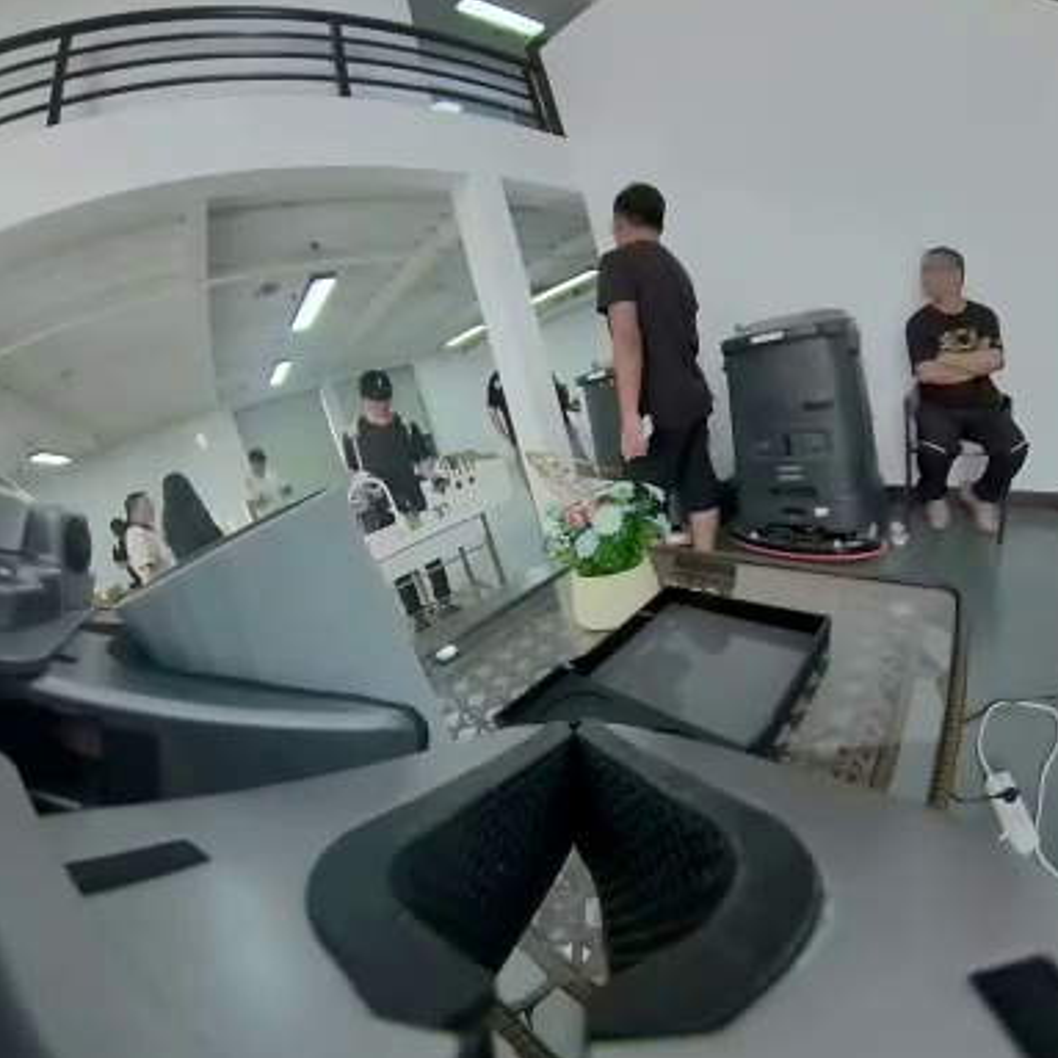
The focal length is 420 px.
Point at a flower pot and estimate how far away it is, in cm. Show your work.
Location: (603, 603)
Edge pixels: (574, 606), (657, 587)
Apparent span = √((657 - 574)² + (606 - 587)²) = 85 px
Actual span ≈ 11.6 cm
Depth = focal length · actual span / apparent span = 420 · 11.6 / 85 = 57.3 cm
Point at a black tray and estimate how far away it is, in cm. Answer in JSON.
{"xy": [653, 661], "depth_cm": 46.0}
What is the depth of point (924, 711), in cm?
29.4
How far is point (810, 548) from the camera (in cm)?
166.6
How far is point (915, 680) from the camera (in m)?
0.327
